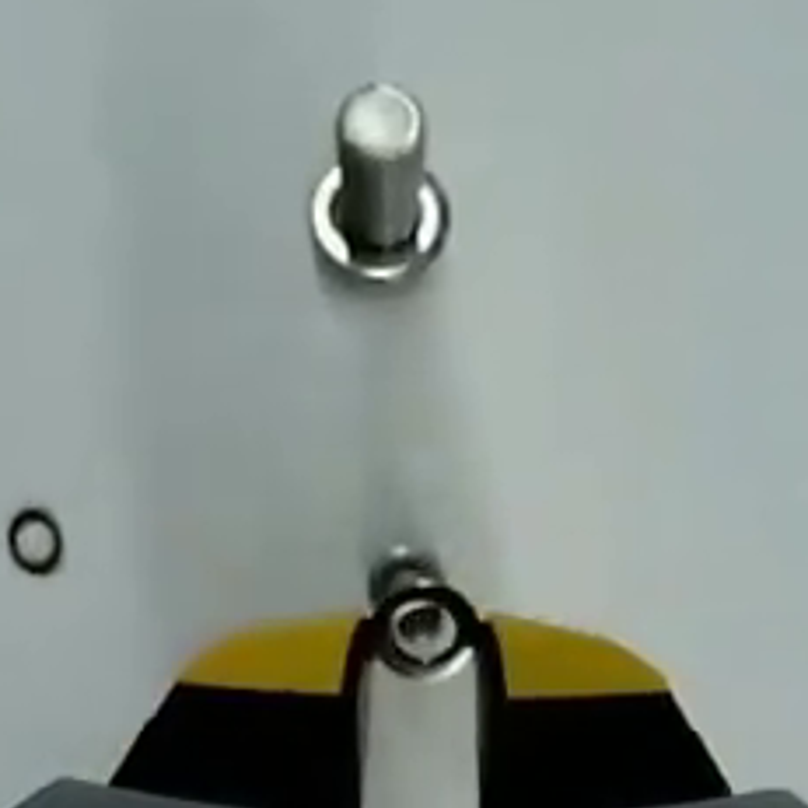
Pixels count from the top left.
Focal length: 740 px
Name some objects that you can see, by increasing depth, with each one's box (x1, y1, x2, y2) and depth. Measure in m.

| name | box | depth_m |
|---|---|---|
| silver metal cylinder | [367, 546, 476, 679] | 0.127 |
| silver metal cylinder | [332, 84, 427, 255] | 0.144 |

